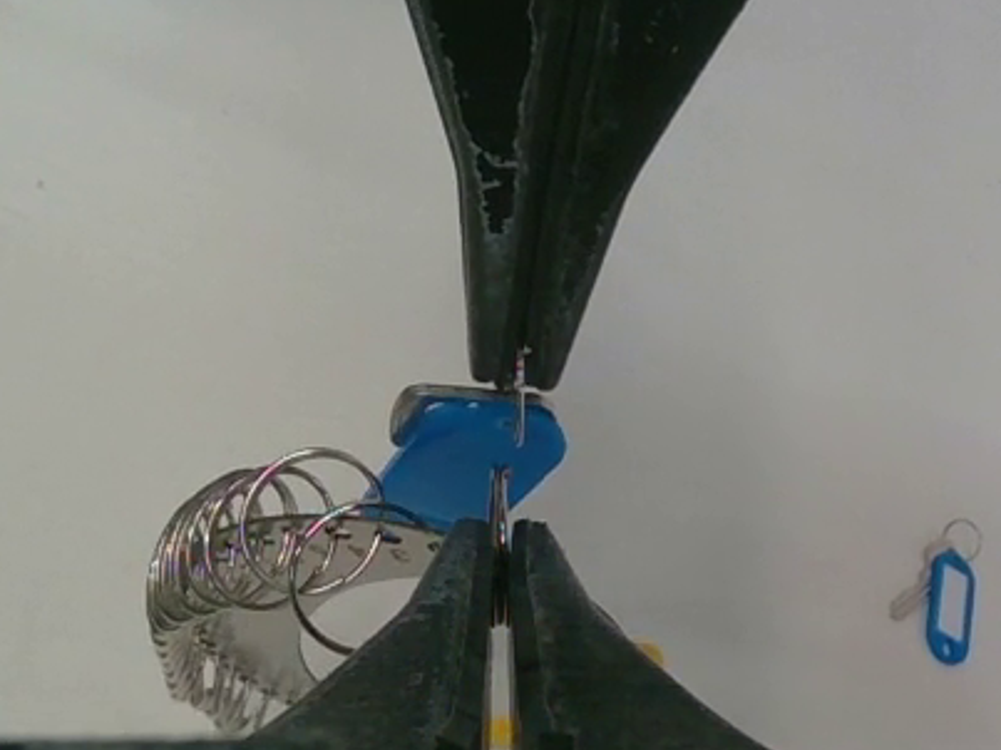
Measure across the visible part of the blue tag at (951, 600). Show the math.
Actual size ≈ 4.8 cm
Edges: (951, 550), (951, 664)
Apparent size = 664 − 550 = 114 px
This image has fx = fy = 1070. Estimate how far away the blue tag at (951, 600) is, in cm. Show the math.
Distance from the camera = focal length × actual size / apparent size = 1070 × 4.8 / 114 = 45.1 cm
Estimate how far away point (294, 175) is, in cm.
36.5
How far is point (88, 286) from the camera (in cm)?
31.5
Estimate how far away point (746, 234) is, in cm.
46.5
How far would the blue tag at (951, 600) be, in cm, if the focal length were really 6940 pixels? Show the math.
Distance from the camera = focal length × actual size / apparent size = 6940 × 4.8 / 114 = 292.2 cm
